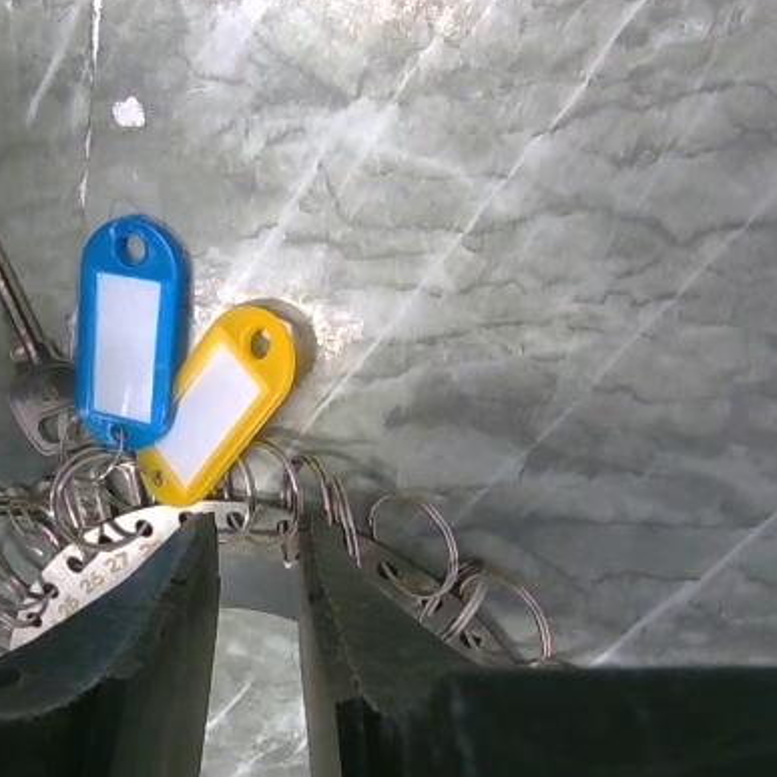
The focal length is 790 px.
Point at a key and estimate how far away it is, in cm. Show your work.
Pixel: (41, 390)
Endpoints: (7, 256), (57, 444)
Apparent size = sqrt((57 - 7)^2 + (444 - 256)^2) = 195 px
Actual size: about 4.4 cm
Distance from the camera = focal length * actual size / apparent size = 790 * 4.4 / 195 = 17.8 cm
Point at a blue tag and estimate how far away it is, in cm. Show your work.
Pixel: (135, 278)
Endpoints: (126, 448), (138, 216)
Apparent size = sqrt((138 - 126)^2 + (448 - 216)^2) = 232 px
Actual size: about 4.9 cm
Distance from the camera = focal length * actual size / apparent size = 790 * 4.9 / 232 = 16.7 cm
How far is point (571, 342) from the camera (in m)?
0.140
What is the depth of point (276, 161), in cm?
14.5
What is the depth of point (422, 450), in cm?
15.6
